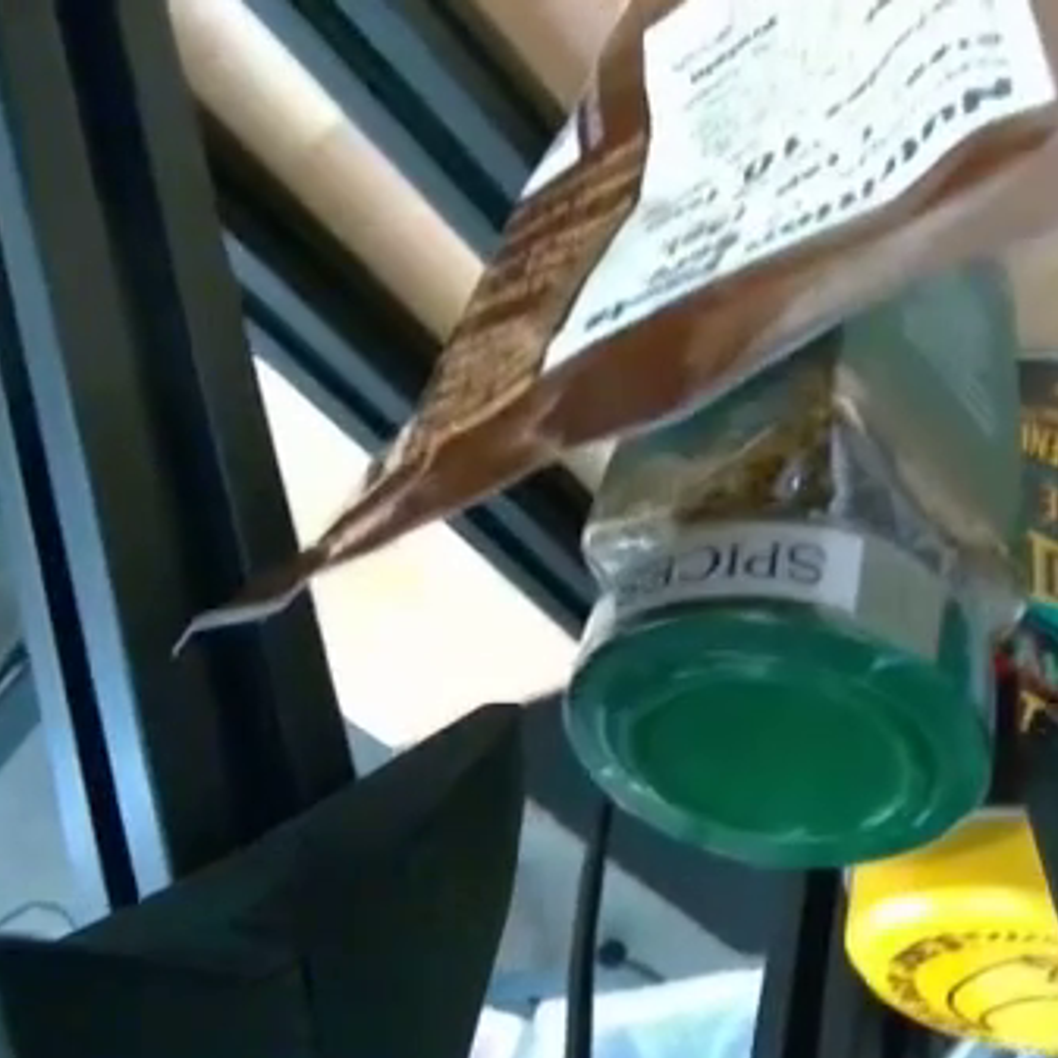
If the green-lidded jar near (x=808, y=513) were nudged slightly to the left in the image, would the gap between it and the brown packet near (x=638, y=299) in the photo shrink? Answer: yes
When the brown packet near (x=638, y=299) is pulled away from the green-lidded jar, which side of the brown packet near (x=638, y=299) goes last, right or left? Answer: right
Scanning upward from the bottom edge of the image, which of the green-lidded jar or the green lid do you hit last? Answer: the green-lidded jar
